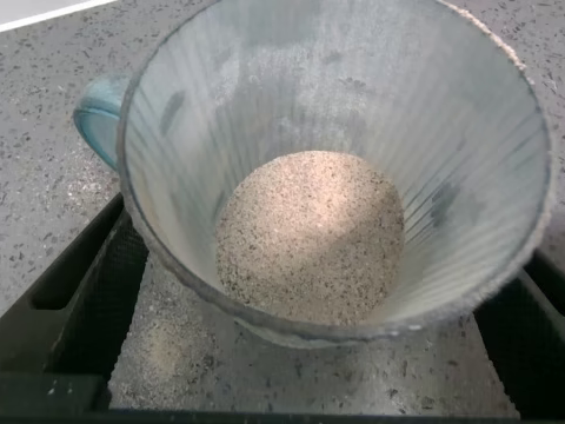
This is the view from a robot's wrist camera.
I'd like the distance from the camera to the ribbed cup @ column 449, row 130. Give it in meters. 0.105m
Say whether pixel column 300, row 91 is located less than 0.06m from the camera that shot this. no
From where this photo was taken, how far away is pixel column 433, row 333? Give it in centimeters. 16.2cm
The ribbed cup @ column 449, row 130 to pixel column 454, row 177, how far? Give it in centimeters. 1.3cm
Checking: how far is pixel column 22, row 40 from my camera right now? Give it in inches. 9.0in
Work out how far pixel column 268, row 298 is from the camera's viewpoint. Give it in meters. 0.161m
